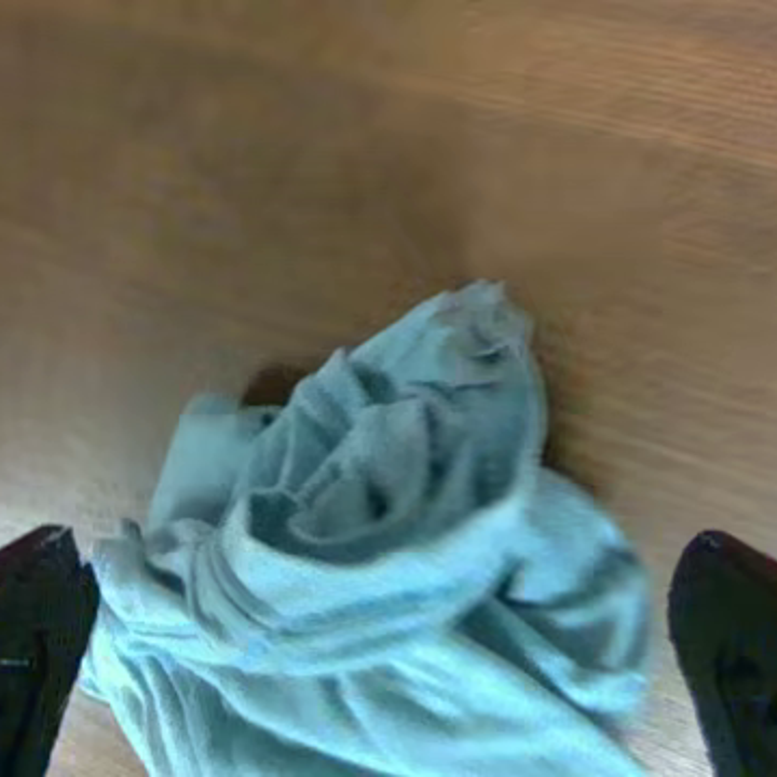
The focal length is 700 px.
If the hand keeps moving straight where it points, how far until the fingertips are level with the cloth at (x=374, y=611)? (in cm)
7.8 centimetres
